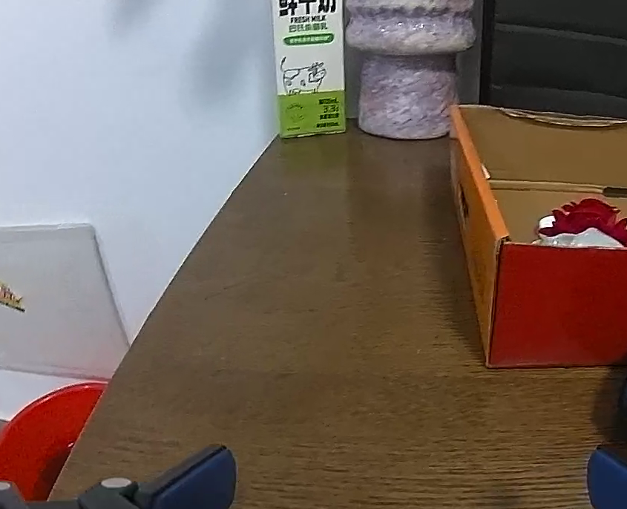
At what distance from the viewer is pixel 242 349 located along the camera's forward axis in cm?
29.6

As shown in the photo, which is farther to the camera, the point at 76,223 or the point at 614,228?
the point at 76,223

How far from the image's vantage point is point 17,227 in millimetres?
878

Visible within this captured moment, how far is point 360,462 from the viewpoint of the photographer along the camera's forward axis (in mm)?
220

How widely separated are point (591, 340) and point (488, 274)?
0.202ft

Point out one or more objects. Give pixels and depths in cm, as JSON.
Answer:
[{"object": "mauve vase", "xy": [410, 32], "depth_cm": 50.3}, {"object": "brown wooden table", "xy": [336, 291], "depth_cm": 33.5}, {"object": "milk carton", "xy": [308, 32], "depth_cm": 55.2}]

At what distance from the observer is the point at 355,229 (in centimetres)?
40.3

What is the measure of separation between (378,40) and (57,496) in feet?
1.546

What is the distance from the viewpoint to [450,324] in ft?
0.972

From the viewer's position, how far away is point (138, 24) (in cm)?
67.9

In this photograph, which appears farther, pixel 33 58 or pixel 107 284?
pixel 107 284

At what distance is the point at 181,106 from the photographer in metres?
0.727

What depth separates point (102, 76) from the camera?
0.726 meters

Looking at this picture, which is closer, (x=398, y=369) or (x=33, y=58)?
(x=398, y=369)

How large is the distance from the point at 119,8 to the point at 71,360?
26.06 inches

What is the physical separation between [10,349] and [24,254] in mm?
268

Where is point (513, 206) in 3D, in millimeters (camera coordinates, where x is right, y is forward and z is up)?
(155, 413, 39)

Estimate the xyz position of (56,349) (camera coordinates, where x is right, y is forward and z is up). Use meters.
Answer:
(-0.516, 1.004, -0.172)
